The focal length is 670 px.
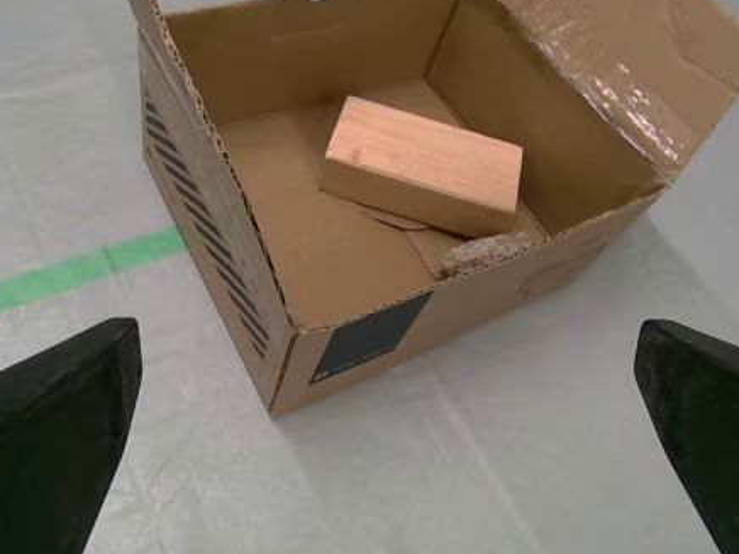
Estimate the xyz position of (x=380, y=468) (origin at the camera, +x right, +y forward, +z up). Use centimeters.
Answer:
(0.5, 36.3, -10.2)

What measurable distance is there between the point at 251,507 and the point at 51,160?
252 mm

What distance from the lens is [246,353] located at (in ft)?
1.18

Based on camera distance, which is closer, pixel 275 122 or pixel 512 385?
pixel 512 385

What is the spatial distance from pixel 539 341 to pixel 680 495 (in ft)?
0.38

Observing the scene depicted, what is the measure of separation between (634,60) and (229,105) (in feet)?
0.82

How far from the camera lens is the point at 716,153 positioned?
0.57m

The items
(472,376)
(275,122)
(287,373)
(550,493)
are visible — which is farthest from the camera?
(275,122)

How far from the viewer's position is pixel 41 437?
7.5cm

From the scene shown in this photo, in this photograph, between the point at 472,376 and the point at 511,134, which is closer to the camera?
the point at 472,376

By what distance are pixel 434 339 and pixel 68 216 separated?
0.23 m

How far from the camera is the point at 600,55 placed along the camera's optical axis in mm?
392

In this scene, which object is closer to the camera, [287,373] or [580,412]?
[287,373]

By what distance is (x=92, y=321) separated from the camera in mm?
365

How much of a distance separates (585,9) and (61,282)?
1.143ft

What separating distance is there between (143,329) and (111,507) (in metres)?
0.10

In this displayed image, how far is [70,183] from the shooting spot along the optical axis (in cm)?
40.7

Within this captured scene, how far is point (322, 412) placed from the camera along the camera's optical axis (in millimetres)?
372

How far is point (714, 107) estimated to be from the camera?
0.36m

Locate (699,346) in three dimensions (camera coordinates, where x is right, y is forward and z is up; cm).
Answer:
(4.6, 9.6, -1.0)

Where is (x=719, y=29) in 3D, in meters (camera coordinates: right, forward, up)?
(0.187, 0.359, 0.133)

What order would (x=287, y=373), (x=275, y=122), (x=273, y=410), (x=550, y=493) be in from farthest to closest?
(x=275, y=122), (x=550, y=493), (x=273, y=410), (x=287, y=373)

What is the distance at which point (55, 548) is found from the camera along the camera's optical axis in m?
0.08
